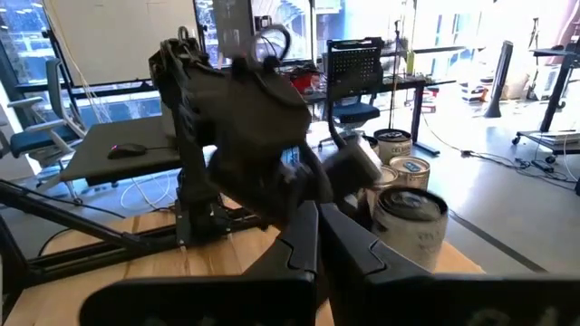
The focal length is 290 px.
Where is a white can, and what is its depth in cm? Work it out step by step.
Location: (395, 144)
Endpoints: (379, 148), (410, 140)
Size in pixels = √((410 - 379)² + (148 - 140)²) = 32 px
Real size ≈ 4.7 cm
Distance from the camera = focal length × real size / size in pixels = 290 × 4.7 / 32 = 42.6 cm
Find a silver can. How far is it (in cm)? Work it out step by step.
Location: (410, 216)
Endpoints: (374, 213), (444, 236)
Size in pixels = √((444 - 374)² + (236 - 213)²) = 74 px
Real size ≈ 5.7 cm
Distance from the camera = focal length × real size / size in pixels = 290 × 5.7 / 74 = 22.3 cm
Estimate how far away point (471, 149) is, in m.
3.143
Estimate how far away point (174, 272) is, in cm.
61.2
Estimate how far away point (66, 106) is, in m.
2.667
